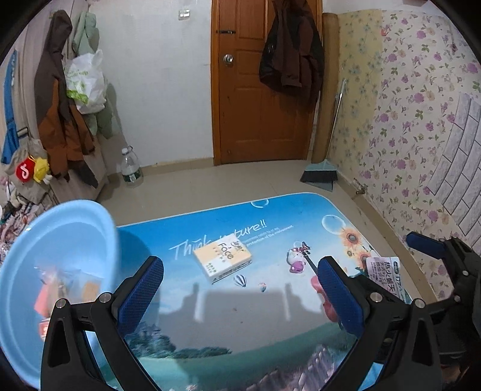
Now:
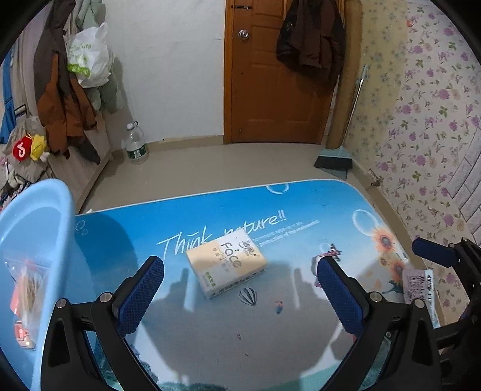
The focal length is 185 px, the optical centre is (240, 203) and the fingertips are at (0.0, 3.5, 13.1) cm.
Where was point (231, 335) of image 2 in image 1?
[229, 308]
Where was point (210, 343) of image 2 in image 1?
[214, 314]
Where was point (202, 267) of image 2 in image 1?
[206, 260]
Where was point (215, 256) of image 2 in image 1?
[214, 252]
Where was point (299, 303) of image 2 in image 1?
[278, 284]
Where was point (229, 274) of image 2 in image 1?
[225, 263]
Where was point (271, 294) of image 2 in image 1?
[256, 278]
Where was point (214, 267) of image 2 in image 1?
[214, 259]
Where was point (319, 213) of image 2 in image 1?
[294, 220]
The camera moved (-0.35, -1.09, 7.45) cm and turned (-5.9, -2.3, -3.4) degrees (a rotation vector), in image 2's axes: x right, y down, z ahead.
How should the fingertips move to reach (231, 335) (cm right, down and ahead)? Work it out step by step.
In image 1: (229, 308)
Lens distortion: too large to triangulate
Depth by eye ≈ 12.9 cm
Right of the camera ≈ -0.8 cm
Down from the camera ≈ 11.2 cm
Offset = (right, down, depth) − fingertips = (-0.8, 11.2, 12.9) − (0.0, 3.5, 13.1) = (-0.8, 7.7, -0.2) cm
Between the fingers? no
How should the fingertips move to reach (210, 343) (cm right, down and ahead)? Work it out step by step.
In image 1: (214, 314)
Lens distortion: too large to triangulate
Depth by eye ≈ 12.2 cm
Right of the camera ≈ -2.5 cm
Down from the camera ≈ 11.7 cm
Offset = (right, down, depth) − fingertips = (-2.5, 11.7, 12.2) − (0.0, 3.5, 13.1) = (-2.5, 8.2, -0.9) cm
Between the fingers? no
